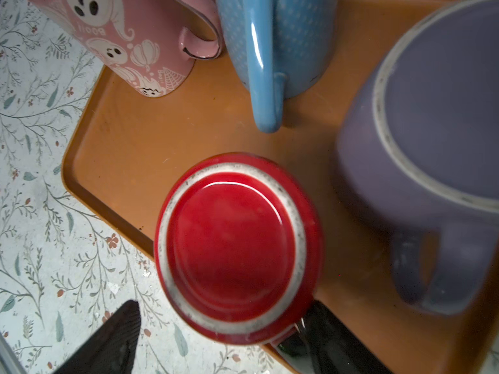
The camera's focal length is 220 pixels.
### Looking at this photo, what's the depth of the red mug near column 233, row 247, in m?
approximately 0.097 m

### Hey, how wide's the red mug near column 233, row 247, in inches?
approximately 3.0 in

